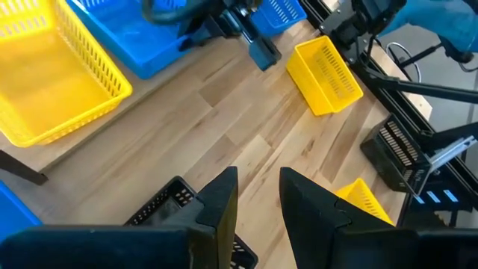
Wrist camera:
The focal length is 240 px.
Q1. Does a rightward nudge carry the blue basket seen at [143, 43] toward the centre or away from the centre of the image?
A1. toward the centre

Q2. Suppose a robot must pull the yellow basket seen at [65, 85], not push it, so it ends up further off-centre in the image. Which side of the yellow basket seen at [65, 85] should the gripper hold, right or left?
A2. left

